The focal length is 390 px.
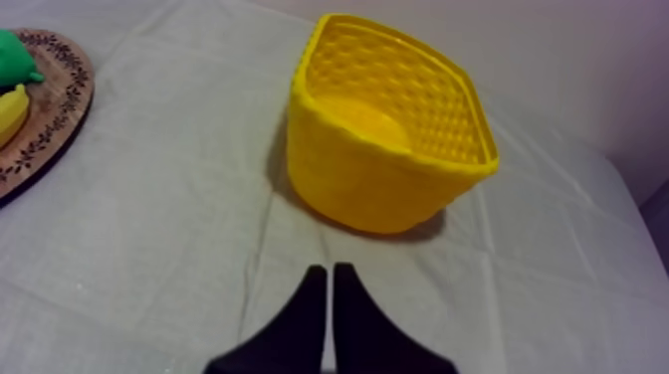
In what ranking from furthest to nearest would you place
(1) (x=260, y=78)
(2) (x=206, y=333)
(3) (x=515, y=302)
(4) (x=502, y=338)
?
(1) (x=260, y=78) > (3) (x=515, y=302) > (4) (x=502, y=338) > (2) (x=206, y=333)

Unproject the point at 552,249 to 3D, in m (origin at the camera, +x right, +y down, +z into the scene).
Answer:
(0.257, 0.076, 0.428)

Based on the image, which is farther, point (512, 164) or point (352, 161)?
point (512, 164)

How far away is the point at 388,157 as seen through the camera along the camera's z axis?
253mm

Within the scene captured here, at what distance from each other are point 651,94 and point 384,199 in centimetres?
75.8

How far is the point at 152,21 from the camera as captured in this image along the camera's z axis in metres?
0.446

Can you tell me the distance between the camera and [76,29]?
1.263 ft

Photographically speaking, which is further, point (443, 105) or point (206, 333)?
point (443, 105)

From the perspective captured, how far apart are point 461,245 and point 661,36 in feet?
2.163

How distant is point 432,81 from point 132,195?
33.5 cm

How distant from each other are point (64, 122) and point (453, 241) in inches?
15.33

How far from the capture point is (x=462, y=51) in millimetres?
619

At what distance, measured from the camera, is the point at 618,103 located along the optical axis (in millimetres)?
657

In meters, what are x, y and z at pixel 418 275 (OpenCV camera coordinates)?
(0.065, 0.076, 0.330)

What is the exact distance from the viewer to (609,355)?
344 millimetres

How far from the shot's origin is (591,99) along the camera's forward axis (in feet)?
2.162

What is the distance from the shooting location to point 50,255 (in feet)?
0.713

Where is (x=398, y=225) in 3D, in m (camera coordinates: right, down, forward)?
(0.045, 0.031, 0.325)

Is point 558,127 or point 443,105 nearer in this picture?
point 443,105

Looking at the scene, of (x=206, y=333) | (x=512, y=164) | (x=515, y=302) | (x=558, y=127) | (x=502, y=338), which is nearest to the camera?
(x=206, y=333)

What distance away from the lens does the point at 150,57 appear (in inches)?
15.56

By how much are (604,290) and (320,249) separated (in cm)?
38.9

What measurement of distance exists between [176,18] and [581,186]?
0.689 m
